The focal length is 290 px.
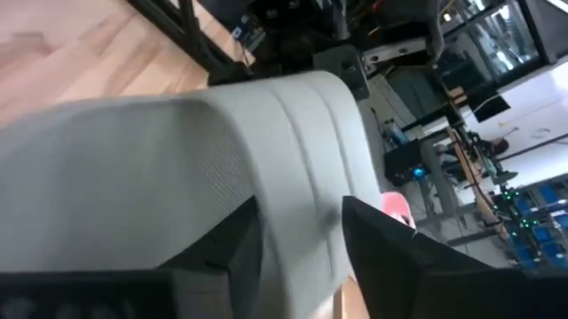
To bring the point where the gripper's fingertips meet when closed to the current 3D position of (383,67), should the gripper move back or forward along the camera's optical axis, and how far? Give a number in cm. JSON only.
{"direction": "forward", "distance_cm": 10.1}

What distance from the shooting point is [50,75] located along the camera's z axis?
36.0 centimetres

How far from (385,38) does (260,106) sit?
14.0 cm

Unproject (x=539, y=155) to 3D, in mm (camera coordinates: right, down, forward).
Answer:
(3175, -21, 3536)

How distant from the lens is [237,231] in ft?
0.246

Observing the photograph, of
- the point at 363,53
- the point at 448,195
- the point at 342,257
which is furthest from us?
the point at 448,195

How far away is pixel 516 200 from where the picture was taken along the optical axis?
3.004m

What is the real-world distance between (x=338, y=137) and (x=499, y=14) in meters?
5.483

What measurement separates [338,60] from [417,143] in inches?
145.15

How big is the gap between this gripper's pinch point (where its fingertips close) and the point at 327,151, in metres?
0.023

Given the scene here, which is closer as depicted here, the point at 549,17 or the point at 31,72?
the point at 31,72

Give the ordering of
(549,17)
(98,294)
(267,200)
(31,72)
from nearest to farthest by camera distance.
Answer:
(98,294)
(267,200)
(31,72)
(549,17)

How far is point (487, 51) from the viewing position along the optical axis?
430.3 cm

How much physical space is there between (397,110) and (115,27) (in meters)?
4.828

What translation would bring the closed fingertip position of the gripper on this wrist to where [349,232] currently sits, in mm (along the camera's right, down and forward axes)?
(13, 8, -8)

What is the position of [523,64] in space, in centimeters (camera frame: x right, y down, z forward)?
(354.8, -137.1, 421.4)

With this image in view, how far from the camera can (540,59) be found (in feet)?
13.550

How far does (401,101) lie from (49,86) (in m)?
5.073

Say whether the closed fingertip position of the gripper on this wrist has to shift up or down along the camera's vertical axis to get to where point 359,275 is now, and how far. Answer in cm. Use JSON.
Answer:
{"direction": "down", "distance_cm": 1.9}

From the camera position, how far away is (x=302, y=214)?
0.331 feet

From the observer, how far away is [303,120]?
0.362 ft

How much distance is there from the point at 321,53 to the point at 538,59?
553.7cm

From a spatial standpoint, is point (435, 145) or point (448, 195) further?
point (435, 145)

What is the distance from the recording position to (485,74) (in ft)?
14.176

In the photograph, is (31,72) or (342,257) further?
(31,72)

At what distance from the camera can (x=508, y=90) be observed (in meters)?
4.299

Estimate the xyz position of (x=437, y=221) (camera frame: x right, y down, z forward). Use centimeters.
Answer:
(171.8, 70.4, 317.1)
